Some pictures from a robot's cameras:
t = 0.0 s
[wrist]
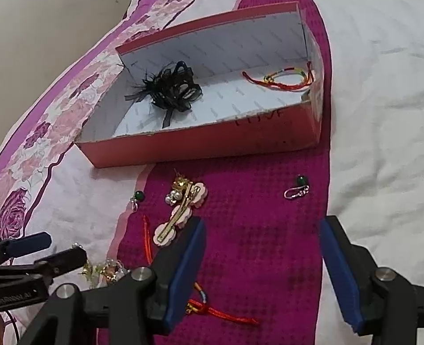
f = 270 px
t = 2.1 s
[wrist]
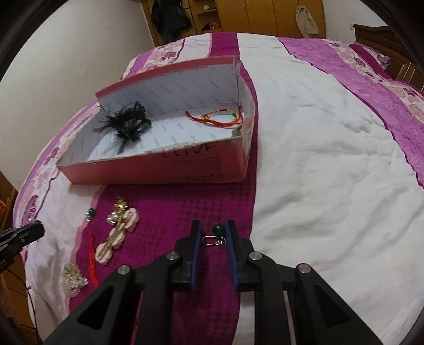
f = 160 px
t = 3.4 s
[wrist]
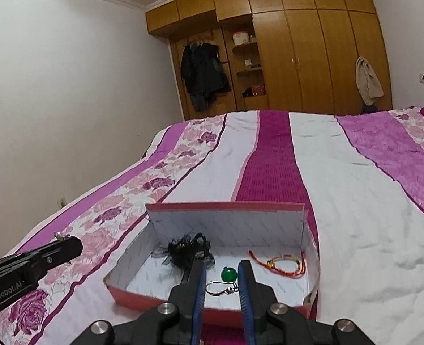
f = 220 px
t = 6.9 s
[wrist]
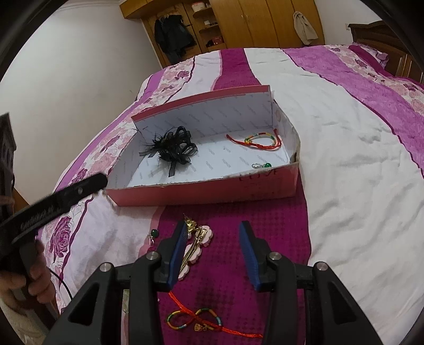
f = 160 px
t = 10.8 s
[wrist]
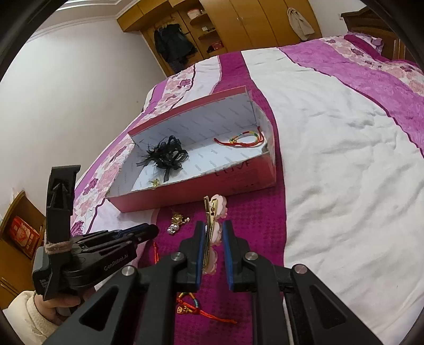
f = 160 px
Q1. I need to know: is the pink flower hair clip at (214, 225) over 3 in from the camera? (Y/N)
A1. Y

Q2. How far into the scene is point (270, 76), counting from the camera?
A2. 20 in

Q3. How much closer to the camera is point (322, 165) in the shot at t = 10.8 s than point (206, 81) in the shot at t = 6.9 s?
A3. 20 in

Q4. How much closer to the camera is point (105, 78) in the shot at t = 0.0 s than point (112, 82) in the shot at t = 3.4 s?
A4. 61 in

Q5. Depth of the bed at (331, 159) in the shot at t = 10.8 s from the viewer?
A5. 6 in

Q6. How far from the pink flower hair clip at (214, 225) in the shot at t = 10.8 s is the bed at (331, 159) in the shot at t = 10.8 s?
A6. 7 in

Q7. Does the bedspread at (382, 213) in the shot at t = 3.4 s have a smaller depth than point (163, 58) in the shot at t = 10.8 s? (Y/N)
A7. Y

